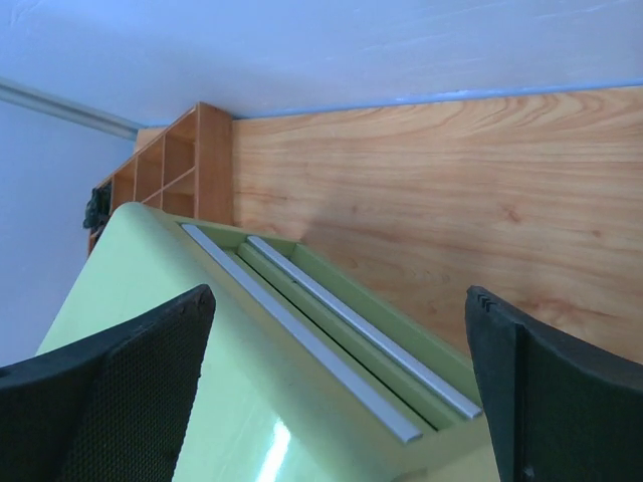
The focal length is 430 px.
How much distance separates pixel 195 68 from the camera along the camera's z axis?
42.3cm

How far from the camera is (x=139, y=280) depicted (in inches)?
10.53

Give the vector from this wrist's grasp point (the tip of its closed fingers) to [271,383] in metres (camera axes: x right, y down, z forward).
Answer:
(-0.026, 0.039, 0.028)

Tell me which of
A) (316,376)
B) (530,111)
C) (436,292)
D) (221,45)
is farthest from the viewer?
(221,45)

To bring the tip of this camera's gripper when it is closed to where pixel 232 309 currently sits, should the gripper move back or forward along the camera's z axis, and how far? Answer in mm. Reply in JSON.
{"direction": "forward", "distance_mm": 68}

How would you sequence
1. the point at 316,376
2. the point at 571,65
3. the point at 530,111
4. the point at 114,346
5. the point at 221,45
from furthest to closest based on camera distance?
the point at 221,45
the point at 530,111
the point at 571,65
the point at 316,376
the point at 114,346

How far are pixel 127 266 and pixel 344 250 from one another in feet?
0.620

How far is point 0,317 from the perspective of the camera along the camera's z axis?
740 millimetres

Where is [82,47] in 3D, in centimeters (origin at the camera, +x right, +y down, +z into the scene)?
(-23.3, -19.0, 44.1)

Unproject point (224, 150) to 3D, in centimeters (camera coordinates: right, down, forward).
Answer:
(-12.1, -11.5, 55.8)

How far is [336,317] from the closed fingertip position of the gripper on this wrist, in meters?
0.146

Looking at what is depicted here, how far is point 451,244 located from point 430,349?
8.6cm

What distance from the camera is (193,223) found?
13.90 inches

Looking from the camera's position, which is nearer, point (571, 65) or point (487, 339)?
point (487, 339)

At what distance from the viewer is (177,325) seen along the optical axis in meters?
0.121

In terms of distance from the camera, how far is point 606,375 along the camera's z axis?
0.068 metres

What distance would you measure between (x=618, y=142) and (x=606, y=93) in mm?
34

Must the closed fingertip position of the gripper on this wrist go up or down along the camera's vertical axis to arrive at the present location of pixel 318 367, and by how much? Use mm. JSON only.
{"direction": "down", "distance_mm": 39}

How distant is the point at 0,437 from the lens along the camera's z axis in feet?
0.208

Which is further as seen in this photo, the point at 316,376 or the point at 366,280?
the point at 366,280

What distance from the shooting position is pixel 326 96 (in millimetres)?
418

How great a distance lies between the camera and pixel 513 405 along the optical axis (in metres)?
0.099

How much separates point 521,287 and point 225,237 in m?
0.236

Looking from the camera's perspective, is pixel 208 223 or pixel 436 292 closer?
pixel 436 292

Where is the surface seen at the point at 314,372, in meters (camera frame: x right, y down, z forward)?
(-0.002, 0.058, 0.191)

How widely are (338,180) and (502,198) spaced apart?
17.0 cm

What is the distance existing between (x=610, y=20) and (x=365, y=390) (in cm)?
21.7
